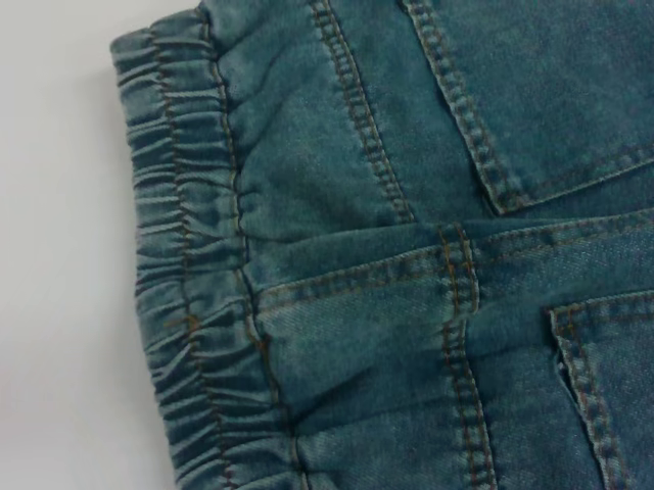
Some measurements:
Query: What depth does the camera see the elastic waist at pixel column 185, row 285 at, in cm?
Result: ~21.9 cm
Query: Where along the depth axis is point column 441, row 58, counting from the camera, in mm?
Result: ~257 mm
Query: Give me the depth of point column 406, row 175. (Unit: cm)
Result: ~24.2 cm
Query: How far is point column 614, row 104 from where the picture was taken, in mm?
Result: ~245 mm
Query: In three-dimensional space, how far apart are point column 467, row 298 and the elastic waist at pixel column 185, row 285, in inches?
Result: ~3.8 in
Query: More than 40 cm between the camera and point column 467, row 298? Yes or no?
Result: no
